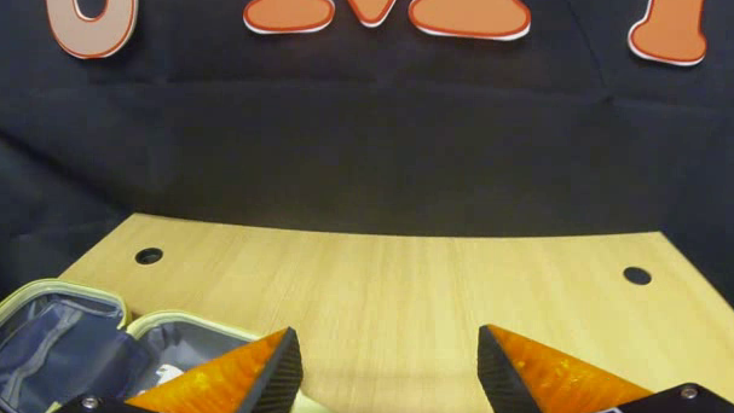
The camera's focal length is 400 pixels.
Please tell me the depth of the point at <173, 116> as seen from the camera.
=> approx. 524 mm
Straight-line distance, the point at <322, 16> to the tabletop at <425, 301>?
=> approx. 437 mm
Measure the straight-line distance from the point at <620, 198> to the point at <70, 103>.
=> approx. 973 mm
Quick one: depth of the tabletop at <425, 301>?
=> approx. 509 mm
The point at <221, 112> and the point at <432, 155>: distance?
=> approx. 309 mm
